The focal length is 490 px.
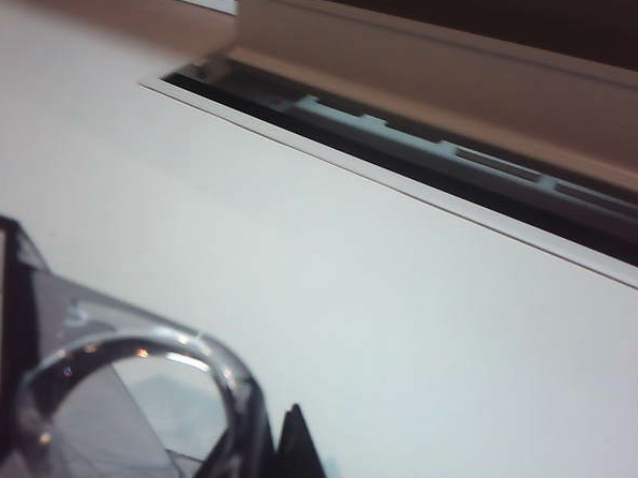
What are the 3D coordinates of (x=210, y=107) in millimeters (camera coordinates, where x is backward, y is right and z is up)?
(-374, -83, 101)

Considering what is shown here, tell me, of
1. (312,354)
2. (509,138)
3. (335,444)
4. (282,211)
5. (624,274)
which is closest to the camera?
(335,444)

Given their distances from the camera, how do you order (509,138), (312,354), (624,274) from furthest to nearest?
(509,138) → (624,274) → (312,354)

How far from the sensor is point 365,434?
0.186 m

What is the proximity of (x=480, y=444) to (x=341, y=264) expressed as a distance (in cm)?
10.4

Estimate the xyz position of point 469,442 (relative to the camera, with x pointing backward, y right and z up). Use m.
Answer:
(-0.183, 0.056, -0.076)

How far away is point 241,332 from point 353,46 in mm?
260

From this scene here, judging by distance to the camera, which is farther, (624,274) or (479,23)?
(479,23)

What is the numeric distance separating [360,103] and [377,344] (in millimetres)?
221

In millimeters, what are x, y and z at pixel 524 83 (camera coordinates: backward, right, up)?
(-317, 133, 101)

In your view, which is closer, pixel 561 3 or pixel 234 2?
pixel 561 3

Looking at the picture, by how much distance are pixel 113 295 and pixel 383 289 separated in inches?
5.20

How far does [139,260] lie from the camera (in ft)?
0.842

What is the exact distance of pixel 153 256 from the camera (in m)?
0.258

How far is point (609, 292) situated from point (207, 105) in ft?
0.972

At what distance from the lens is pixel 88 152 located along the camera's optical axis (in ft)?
1.096

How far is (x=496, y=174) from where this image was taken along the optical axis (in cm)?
30.1

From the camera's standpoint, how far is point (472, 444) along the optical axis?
0.599 feet

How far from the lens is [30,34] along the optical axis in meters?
0.499

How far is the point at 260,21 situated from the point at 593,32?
26.3 cm

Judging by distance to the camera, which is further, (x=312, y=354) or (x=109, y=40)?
(x=109, y=40)

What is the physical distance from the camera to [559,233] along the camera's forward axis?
26.0cm

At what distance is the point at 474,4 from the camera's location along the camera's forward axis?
0.339 m
